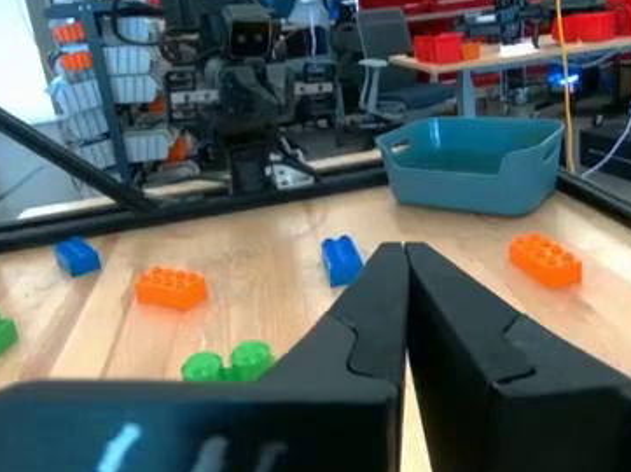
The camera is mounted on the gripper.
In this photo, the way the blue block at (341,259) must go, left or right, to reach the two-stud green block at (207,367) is left.
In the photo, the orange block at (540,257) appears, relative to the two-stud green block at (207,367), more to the right.
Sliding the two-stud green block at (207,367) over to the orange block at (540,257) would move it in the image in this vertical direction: up.
